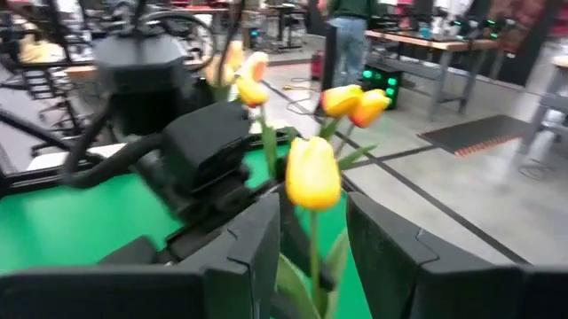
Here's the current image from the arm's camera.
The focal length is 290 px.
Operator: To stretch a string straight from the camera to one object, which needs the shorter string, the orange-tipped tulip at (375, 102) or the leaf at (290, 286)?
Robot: the leaf
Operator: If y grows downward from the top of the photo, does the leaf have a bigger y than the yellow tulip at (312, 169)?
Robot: yes
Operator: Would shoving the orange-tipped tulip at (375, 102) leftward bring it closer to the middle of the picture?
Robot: yes
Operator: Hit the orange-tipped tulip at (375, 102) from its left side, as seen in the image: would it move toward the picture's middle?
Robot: no
